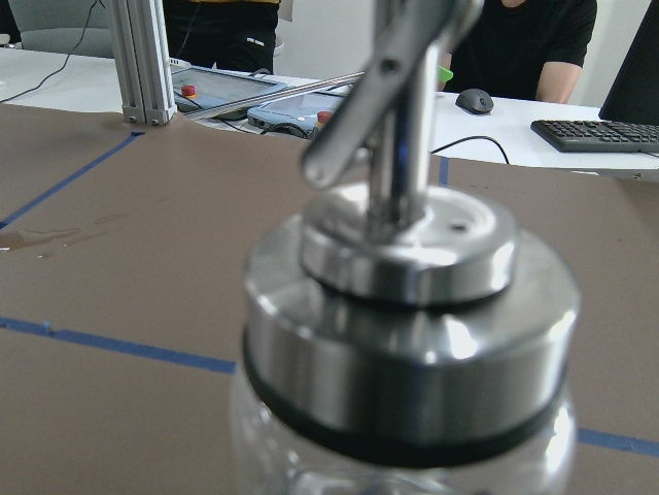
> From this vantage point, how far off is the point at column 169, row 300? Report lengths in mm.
That's 361 mm.
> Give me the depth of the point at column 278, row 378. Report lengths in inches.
Around 7.6 in.
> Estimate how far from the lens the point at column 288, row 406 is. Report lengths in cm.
19.3 cm from the camera.
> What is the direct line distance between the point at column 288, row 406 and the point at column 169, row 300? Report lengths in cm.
~20.0 cm
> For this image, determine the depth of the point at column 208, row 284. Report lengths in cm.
38.0 cm, roughly.
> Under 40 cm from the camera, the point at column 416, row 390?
yes
